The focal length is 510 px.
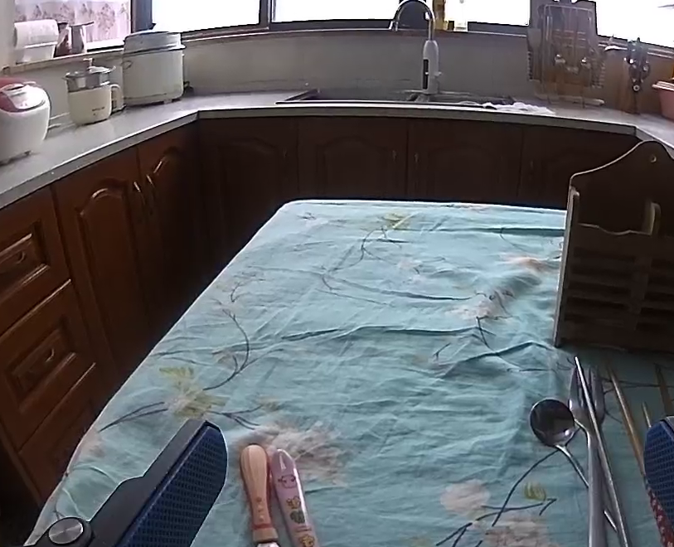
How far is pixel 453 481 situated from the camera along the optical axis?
299 millimetres

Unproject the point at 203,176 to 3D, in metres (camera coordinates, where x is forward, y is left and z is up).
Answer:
(1.699, 0.466, 0.326)

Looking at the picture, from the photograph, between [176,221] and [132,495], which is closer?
[132,495]

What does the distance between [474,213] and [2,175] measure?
3.408 ft

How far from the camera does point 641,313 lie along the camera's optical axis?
38.3cm

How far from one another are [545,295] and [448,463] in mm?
261

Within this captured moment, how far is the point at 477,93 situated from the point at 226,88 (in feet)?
3.569

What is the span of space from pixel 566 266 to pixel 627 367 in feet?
0.344

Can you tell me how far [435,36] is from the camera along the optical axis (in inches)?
72.72

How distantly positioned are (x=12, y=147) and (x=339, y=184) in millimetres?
999

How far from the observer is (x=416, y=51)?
1.901 metres

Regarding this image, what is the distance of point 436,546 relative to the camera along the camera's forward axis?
0.254 meters

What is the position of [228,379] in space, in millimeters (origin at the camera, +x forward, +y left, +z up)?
(408, 91, -85)

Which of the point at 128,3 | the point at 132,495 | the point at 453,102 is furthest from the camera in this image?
the point at 128,3

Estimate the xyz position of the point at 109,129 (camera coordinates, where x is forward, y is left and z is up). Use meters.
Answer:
(1.415, 0.714, 0.429)

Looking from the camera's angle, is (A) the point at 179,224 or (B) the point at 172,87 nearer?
(A) the point at 179,224

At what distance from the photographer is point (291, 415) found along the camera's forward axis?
36.5cm

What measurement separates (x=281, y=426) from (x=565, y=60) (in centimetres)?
174.6

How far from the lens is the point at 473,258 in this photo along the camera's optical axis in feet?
1.940

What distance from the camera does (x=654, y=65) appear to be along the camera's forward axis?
1.577 m

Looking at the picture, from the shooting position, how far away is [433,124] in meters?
1.465

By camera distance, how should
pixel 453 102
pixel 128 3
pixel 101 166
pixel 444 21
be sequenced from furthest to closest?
pixel 128 3 > pixel 444 21 > pixel 453 102 > pixel 101 166

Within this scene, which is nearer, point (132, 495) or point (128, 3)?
point (132, 495)
